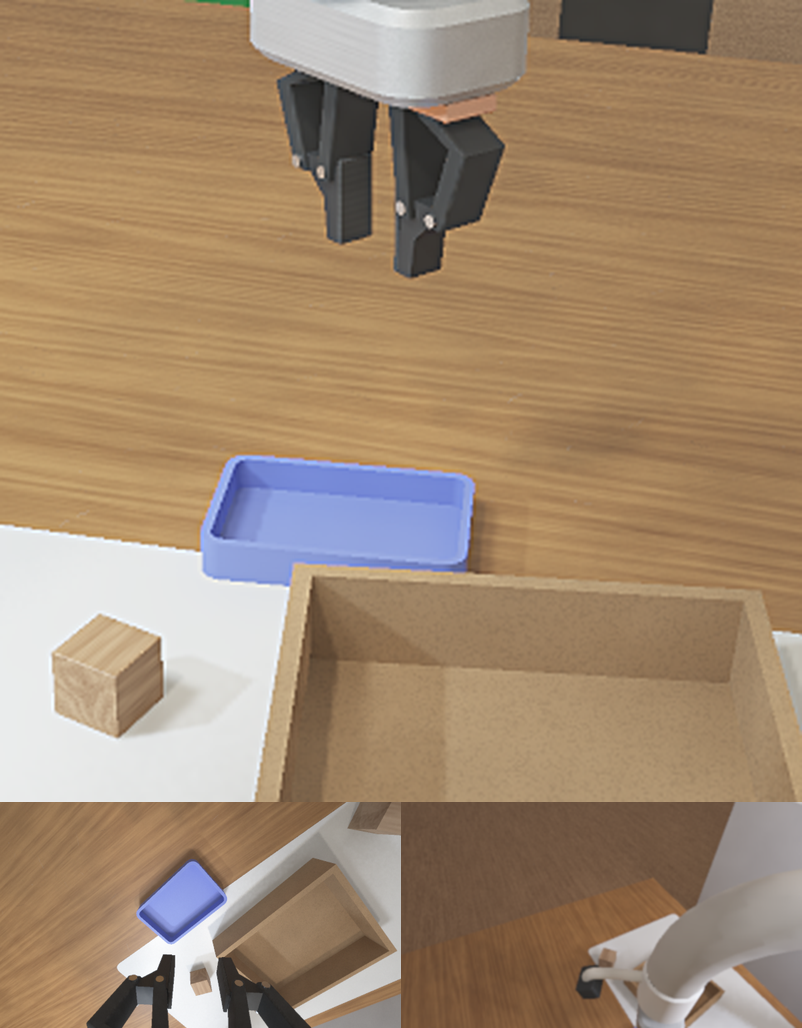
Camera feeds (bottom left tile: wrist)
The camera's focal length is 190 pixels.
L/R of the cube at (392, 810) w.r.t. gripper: Right.
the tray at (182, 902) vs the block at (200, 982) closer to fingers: The tray.
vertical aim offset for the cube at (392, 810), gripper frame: Up 98 mm.
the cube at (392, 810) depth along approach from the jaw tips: 97 mm.
